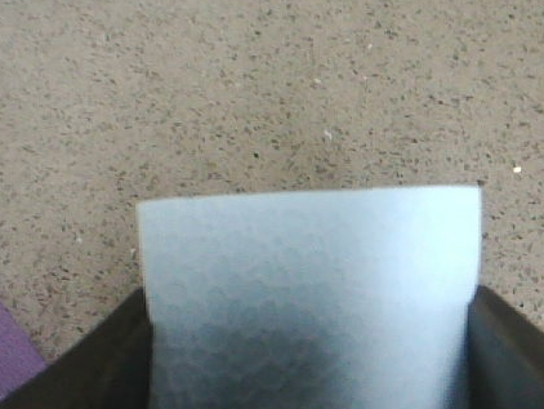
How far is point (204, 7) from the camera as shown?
29.5 centimetres

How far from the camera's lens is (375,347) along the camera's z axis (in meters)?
0.100

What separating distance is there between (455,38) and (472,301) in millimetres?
187

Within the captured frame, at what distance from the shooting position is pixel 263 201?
0.100 m

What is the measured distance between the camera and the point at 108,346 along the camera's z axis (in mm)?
94

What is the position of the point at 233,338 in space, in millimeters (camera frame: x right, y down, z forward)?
(-6, 21, 101)

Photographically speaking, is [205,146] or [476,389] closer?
[476,389]

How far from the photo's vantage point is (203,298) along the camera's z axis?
0.101 m

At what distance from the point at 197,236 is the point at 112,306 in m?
0.178

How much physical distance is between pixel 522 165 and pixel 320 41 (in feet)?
0.334

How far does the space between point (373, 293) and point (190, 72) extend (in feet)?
0.684

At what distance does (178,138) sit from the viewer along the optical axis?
28.0cm

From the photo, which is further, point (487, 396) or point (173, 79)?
point (173, 79)

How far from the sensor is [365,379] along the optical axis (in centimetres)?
10.0

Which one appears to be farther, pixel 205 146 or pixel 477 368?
pixel 205 146

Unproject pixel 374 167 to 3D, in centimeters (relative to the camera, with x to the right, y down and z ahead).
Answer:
(4.2, -1.5, 25.8)

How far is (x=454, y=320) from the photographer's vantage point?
104 mm

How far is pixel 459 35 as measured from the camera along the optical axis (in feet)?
0.869

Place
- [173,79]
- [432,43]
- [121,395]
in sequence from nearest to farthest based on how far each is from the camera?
1. [121,395]
2. [432,43]
3. [173,79]

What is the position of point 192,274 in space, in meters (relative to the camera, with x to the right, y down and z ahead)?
(-0.012, 0.011, 0.101)

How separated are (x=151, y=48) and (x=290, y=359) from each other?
0.225m

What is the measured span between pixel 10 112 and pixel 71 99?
30 millimetres

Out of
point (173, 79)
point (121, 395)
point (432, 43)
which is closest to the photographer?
point (121, 395)
